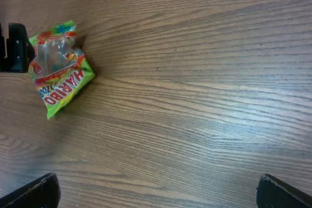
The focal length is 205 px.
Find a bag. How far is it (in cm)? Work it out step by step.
Pixel: (58, 66)
Edges: (45, 32), (72, 97)
Size in pixels = sqrt((72 - 45)^2 + (97 - 32)^2) = 70 px
True size ≈ 14.1 cm
Depth = focal length * true size / size in pixels = 205 * 14.1 / 70 = 41.3 cm
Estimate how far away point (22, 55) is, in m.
0.282
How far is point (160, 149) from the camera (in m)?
0.320
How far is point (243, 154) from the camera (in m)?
0.268
